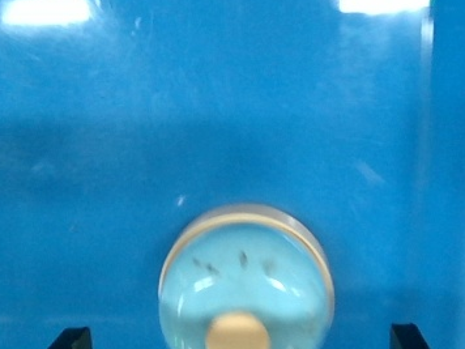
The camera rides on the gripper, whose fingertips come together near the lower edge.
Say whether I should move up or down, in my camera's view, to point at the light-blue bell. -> up
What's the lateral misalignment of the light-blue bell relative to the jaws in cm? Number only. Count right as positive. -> +0.2
